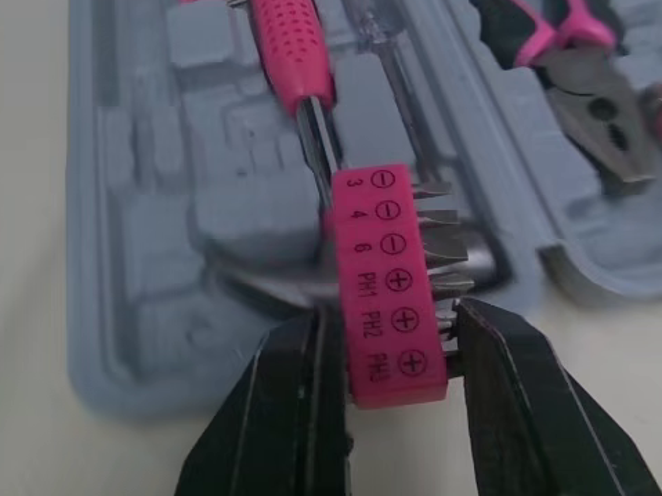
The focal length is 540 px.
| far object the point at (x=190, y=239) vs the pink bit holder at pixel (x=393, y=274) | point at (x=190, y=239) |
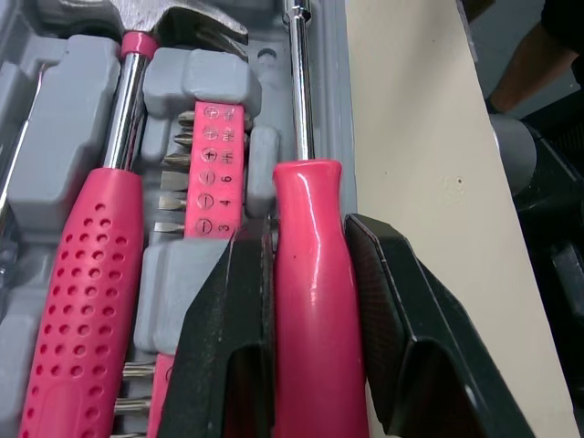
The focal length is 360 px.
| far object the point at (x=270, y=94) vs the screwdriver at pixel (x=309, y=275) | point at (x=270, y=94) |
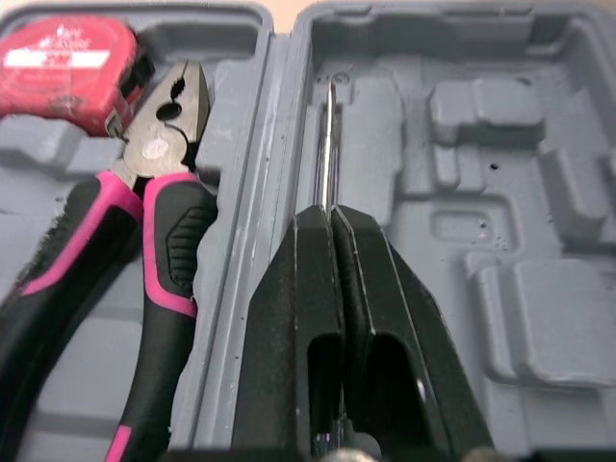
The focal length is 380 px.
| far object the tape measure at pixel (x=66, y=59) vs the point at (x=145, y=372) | tape measure at pixel (x=66, y=59) |
